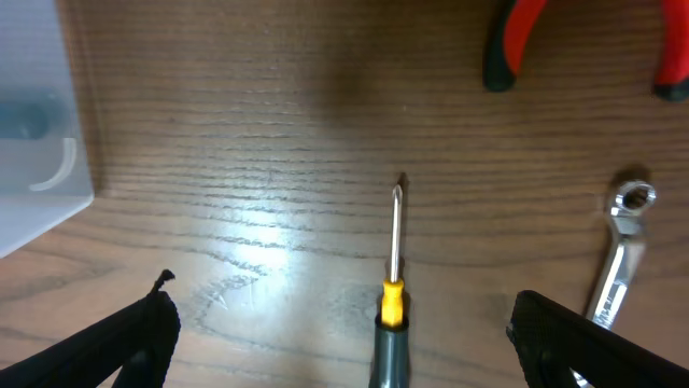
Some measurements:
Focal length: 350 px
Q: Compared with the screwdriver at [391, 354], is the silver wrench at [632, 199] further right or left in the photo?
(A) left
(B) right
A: B
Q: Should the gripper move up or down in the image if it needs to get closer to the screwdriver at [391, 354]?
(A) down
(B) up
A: A
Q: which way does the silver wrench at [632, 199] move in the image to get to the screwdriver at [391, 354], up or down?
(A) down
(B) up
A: A
